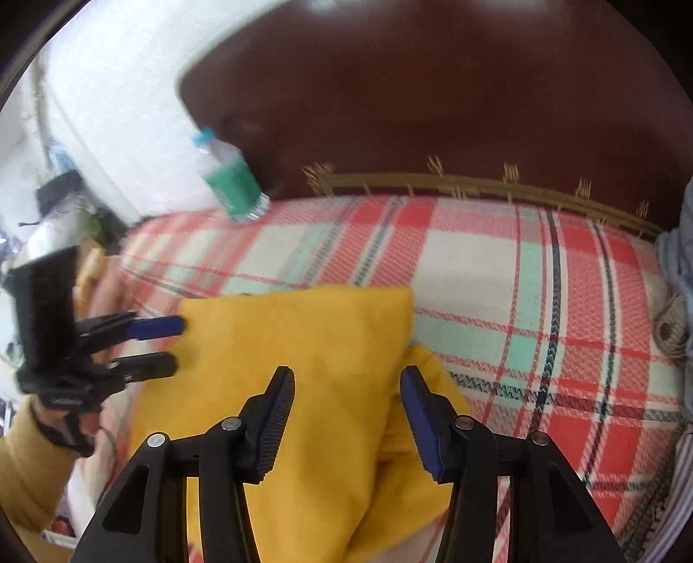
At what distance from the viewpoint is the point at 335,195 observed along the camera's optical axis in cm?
31.8

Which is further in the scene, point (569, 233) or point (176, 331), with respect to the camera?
point (176, 331)

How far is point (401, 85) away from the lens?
0.170 metres

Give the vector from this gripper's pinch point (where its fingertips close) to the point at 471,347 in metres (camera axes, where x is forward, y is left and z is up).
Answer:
(0.030, -0.079, 0.009)

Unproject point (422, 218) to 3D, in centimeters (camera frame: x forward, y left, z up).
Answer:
(23.0, -6.9, 7.8)

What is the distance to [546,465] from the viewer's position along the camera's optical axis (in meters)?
0.049

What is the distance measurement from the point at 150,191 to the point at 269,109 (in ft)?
1.803

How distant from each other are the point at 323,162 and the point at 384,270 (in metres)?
0.167

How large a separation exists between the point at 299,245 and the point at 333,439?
0.199m

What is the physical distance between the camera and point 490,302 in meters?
0.168

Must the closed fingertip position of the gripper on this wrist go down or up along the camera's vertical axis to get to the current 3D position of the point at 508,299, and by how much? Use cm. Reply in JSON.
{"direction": "up", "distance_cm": 4.0}

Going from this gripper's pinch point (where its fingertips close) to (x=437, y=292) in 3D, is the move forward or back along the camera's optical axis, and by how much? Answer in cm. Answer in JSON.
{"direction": "forward", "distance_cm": 5.8}

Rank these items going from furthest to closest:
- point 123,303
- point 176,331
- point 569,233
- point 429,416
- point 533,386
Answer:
1. point 123,303
2. point 176,331
3. point 569,233
4. point 533,386
5. point 429,416

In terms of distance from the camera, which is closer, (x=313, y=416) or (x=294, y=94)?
(x=313, y=416)

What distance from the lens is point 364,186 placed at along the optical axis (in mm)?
291

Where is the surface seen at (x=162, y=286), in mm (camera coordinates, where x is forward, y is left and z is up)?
(360, 301, 29)

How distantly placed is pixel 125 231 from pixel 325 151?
3.865ft

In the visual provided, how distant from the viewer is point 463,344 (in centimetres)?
16.2

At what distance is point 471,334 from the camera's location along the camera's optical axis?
6.41 inches

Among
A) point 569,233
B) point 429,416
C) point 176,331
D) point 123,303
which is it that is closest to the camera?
point 429,416

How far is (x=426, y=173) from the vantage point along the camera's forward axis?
24.1 cm

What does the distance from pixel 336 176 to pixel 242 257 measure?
14.8 centimetres

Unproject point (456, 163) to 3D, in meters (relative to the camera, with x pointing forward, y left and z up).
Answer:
(0.215, -0.105, 0.134)

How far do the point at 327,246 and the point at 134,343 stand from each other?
1.092 feet

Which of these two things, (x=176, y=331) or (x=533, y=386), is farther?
(x=176, y=331)

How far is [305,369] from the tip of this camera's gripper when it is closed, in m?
0.040

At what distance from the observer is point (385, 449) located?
0.130m
